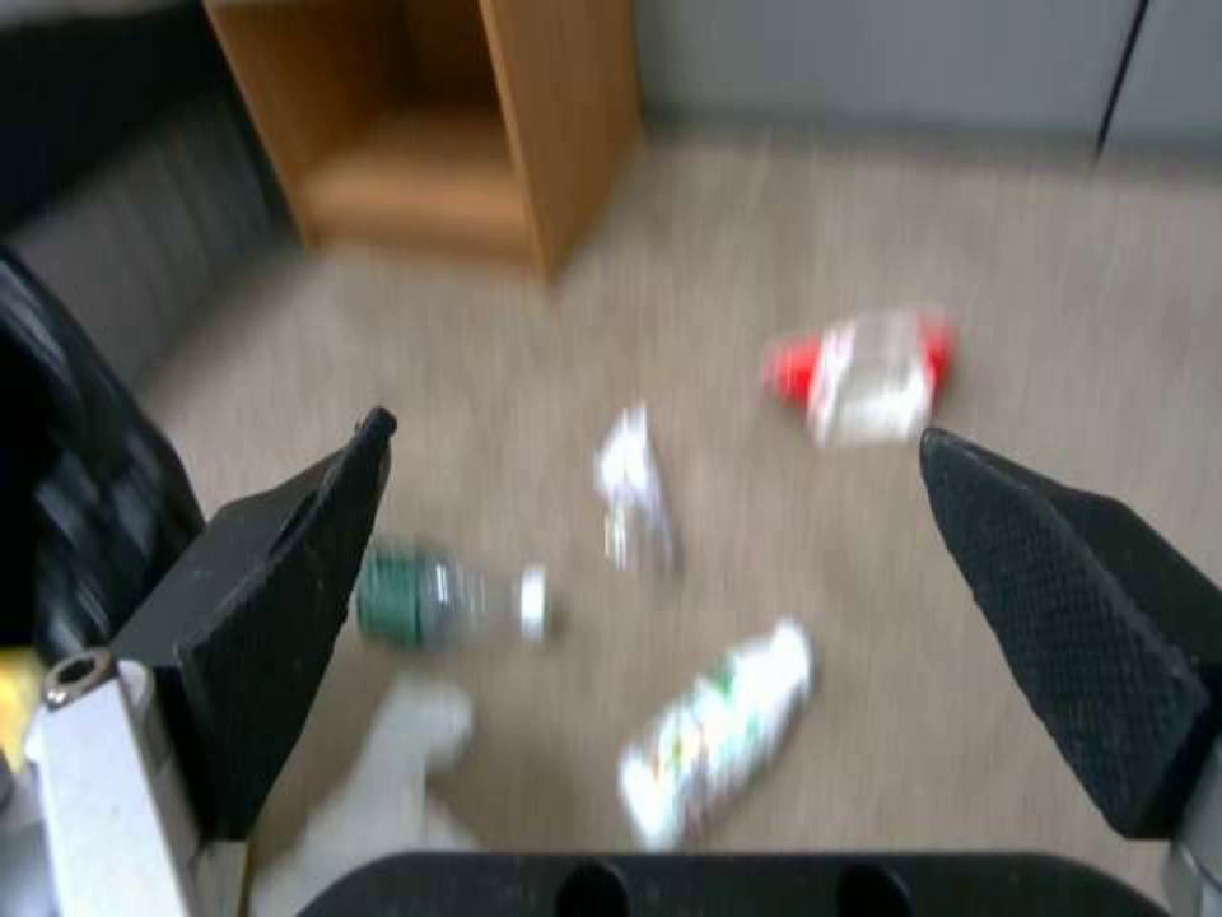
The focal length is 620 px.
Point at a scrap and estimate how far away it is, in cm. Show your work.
Position in the image: (634, 489)
Endpoints: (621, 411), (646, 571)
Size in the image = √((646 - 621)² + (571 - 411)²) = 162 px
Physical size ≈ 14.6 cm
Depth = focal length · physical size / size in the image = 620 · 14.6 / 162 = 55.9 cm
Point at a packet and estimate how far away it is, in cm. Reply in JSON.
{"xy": [721, 734], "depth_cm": 38.8}
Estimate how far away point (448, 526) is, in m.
0.568
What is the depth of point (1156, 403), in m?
0.514
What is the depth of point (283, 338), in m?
0.789
